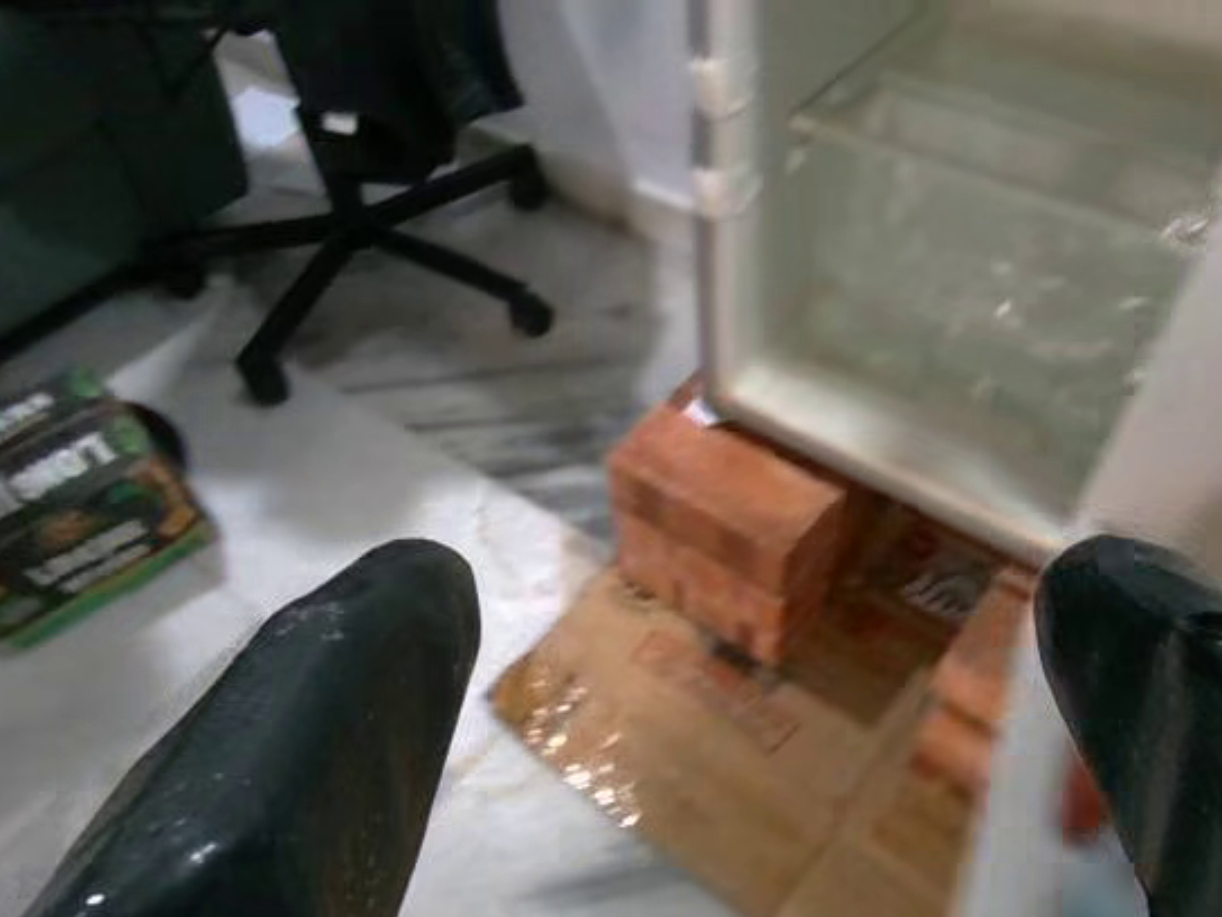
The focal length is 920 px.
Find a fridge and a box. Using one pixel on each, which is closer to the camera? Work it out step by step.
Fridge: pixel (996, 293), depth ≈ 70.2 cm
Box: pixel (75, 506), depth ≈ 94.2 cm
Depths: 70.2 < 94.2
Closer: fridge
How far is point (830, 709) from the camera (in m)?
0.90
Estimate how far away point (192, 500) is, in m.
1.04
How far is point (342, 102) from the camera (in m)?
0.87
